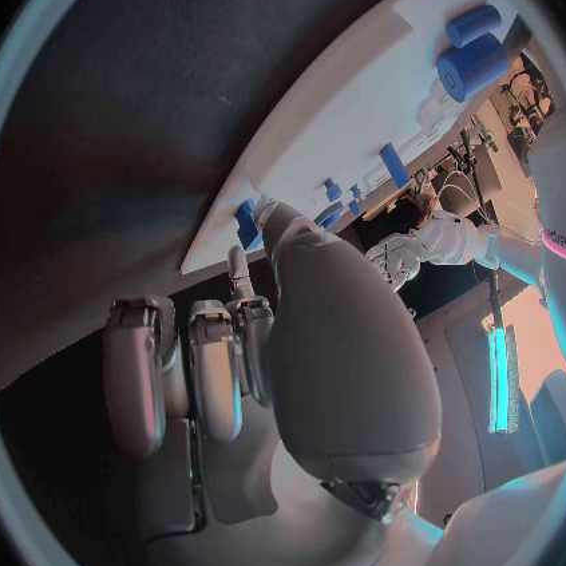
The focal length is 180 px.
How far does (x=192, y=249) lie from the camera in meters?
0.135

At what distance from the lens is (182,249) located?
13.2cm

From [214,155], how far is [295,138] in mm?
40

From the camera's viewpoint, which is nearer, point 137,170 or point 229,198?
point 137,170

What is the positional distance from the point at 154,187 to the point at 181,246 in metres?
0.064

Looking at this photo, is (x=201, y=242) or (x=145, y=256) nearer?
(x=145, y=256)

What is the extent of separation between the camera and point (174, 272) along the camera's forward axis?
0.155m

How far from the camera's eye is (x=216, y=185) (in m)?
0.097

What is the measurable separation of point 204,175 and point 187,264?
0.086m

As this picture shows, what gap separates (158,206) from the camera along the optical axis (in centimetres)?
8.0

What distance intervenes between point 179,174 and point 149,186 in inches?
0.61

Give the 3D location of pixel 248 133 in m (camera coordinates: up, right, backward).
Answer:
(0.060, -0.018, -0.078)

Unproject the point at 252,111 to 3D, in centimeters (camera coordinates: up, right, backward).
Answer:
(6.2, -1.4, -6.7)

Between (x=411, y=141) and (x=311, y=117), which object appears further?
(x=411, y=141)

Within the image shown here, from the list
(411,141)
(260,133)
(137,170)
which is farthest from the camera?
(411,141)

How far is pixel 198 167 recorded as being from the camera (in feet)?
0.256

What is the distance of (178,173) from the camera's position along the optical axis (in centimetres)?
7.2

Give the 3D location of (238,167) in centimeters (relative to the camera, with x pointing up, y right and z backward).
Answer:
(5.0, -2.4, -9.0)

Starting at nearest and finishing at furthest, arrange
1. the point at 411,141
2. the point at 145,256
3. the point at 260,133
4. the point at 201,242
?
1. the point at 260,133
2. the point at 145,256
3. the point at 201,242
4. the point at 411,141

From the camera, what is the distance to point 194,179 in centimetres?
8.3

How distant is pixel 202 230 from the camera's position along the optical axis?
12.1 centimetres

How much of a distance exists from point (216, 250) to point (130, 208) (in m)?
0.102

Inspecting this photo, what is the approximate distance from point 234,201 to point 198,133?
53mm
